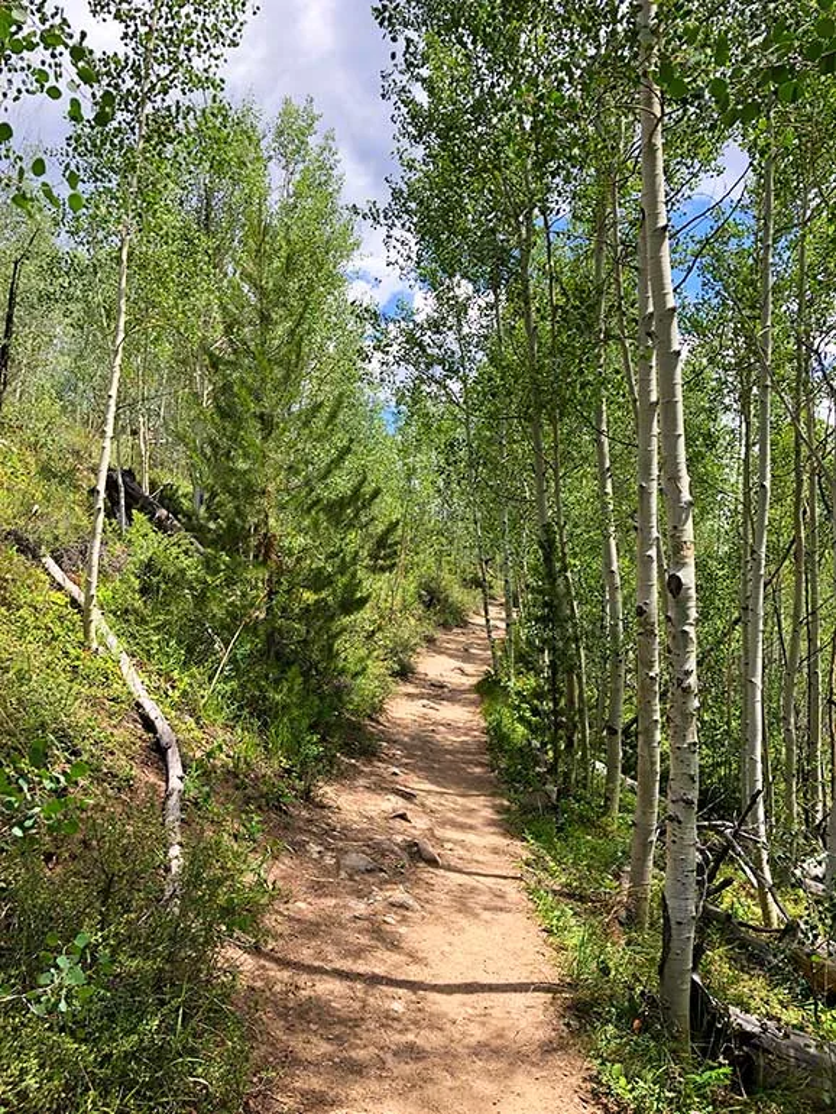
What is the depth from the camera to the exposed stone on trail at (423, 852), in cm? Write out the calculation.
Edge pixels: (405, 845), (441, 863)
Physical size parallel to the image plane ≈ 41.1 cm
Size in the image = √((441 − 405)² + (863 − 845)²) = 40 px
Focal length ≈ 680 px
Distance = focal length × physical size ÷ size in the image = 680 × 41.1 ÷ 40 = 698.7 cm
